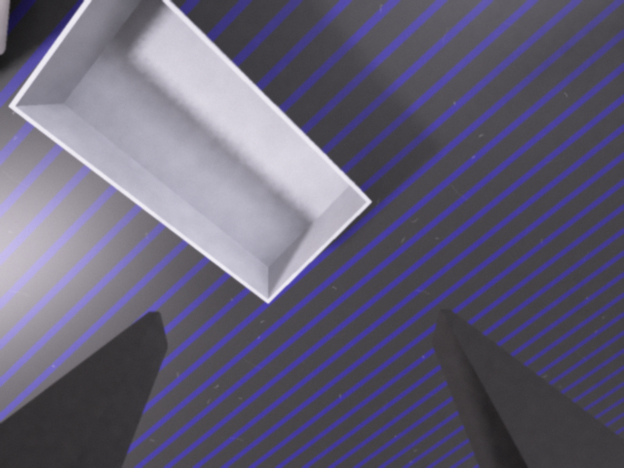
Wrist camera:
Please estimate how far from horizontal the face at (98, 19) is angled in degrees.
90
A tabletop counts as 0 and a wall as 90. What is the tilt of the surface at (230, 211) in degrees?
0
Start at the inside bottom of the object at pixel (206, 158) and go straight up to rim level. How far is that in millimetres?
41
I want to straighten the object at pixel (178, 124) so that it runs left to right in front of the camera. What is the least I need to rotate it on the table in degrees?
44
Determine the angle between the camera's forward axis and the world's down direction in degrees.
22
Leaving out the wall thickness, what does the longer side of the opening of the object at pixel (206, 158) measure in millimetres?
144
